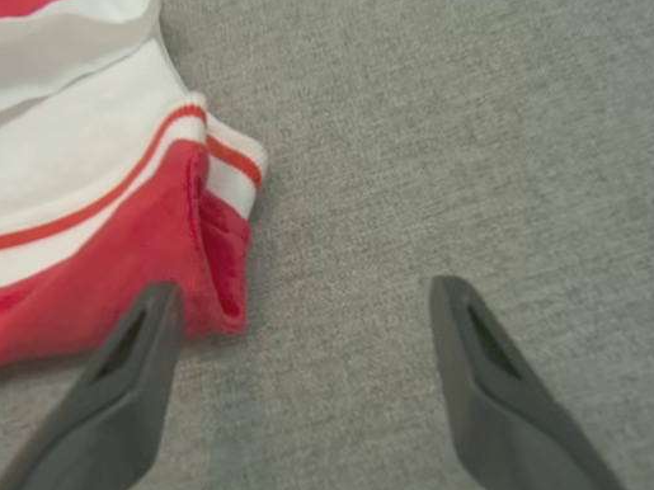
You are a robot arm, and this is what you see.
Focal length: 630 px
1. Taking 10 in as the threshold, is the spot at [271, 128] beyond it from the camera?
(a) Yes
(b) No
(b)
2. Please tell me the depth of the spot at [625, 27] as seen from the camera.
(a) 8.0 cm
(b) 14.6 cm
(b)
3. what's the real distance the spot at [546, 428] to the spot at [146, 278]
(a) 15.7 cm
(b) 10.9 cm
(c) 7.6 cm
(c)
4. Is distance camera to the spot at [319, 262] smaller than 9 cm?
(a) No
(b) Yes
(a)
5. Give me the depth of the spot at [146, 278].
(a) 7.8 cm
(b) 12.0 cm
(b)
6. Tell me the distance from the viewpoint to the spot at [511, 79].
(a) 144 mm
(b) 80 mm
(a)
